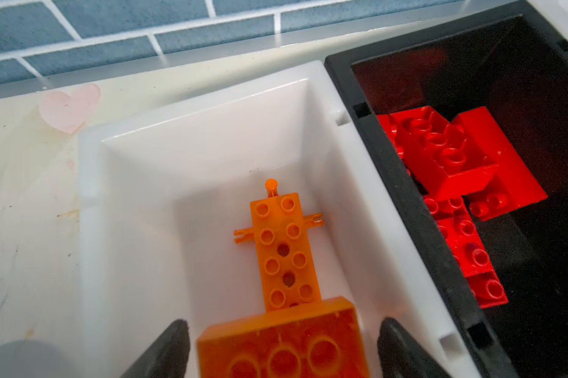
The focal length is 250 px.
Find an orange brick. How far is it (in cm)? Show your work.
Pixel: (289, 349)
Opposite edges: (199, 369), (361, 341)
Size in the image = √((361 - 199)² + (369 - 341)²) = 164 px
Physical size ≈ 5.5 cm
Distance from the camera = focal length × physical size / size in the image = 250 × 5.5 / 164 = 8.4 cm
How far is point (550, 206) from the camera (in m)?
0.15
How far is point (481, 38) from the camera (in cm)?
14.1
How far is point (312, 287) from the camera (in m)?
0.14
